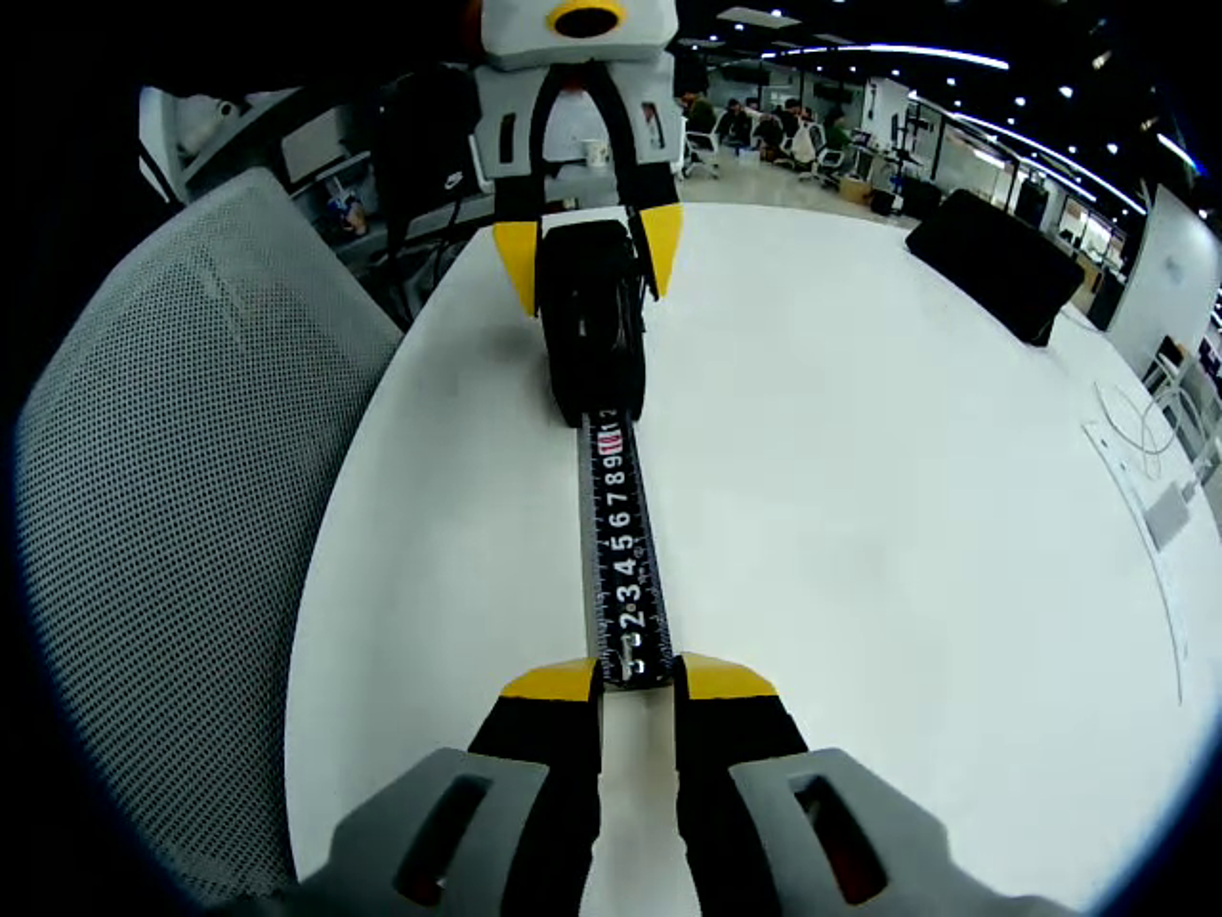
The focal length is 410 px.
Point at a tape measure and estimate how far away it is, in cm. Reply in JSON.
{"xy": [625, 587], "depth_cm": 13.6}
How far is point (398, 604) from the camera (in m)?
0.143
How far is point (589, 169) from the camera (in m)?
0.862
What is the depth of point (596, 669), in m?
0.097
